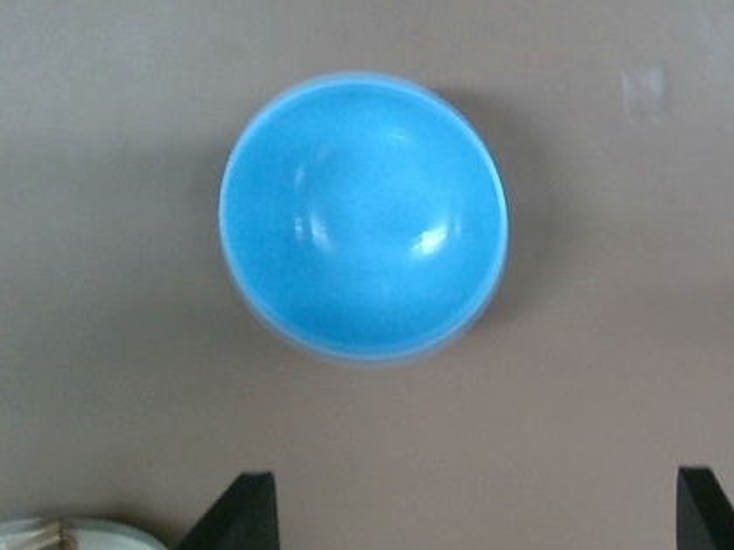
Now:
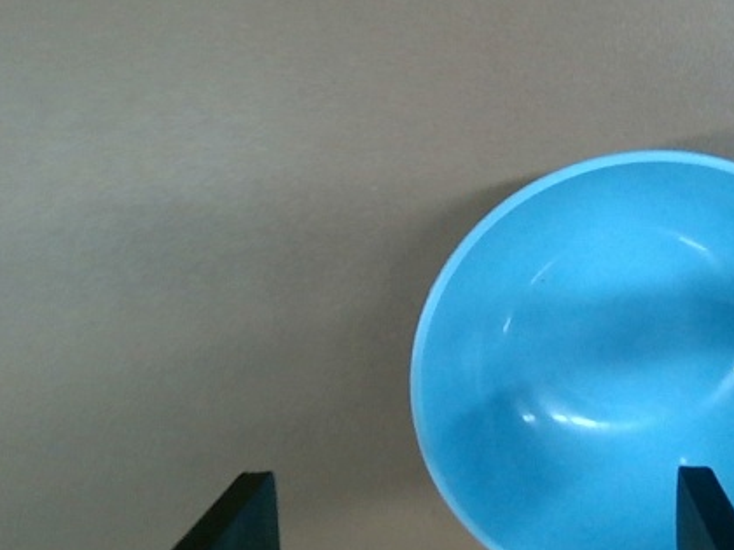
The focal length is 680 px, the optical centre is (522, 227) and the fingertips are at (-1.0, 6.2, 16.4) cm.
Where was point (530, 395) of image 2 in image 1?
[306, 225]
